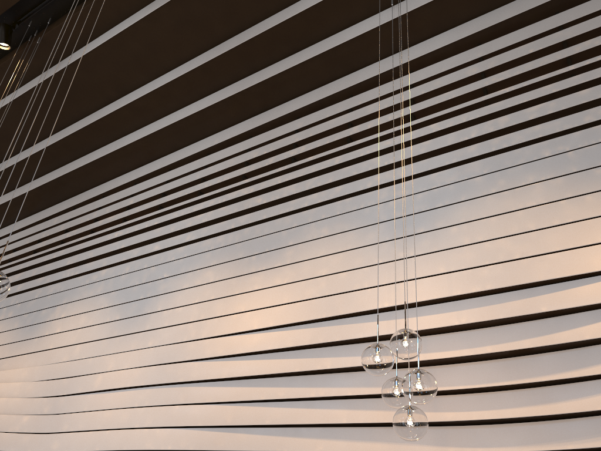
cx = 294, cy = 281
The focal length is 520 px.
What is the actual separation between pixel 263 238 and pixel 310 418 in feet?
5.34

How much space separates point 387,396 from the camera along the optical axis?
2767mm

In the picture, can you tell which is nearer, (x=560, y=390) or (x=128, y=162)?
(x=560, y=390)

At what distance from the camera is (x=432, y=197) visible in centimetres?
376

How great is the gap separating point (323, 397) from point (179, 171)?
342 cm

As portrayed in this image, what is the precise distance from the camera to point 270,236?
4.49 m

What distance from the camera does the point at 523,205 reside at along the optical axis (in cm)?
335

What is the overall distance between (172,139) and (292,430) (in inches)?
146

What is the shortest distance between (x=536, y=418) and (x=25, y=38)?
6.18m

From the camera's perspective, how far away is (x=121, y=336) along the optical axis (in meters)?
4.97

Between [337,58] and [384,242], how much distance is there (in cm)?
204

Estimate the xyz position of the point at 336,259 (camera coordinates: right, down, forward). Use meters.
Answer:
(0.32, -0.17, 3.98)

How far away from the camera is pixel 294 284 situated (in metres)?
4.09

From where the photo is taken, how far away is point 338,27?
470cm

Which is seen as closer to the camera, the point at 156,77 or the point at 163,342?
the point at 163,342

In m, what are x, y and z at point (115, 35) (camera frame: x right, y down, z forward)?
(-1.79, -2.46, 5.18)

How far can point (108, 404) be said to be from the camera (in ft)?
15.2

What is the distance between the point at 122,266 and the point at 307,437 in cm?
291

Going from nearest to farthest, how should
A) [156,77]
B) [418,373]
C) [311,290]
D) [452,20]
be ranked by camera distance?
[418,373]
[311,290]
[452,20]
[156,77]

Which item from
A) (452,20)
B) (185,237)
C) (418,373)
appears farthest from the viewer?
(185,237)

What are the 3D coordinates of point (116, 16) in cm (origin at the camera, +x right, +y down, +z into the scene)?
(-178, -266, 519)

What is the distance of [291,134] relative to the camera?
519 cm

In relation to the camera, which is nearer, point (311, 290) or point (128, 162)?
point (311, 290)
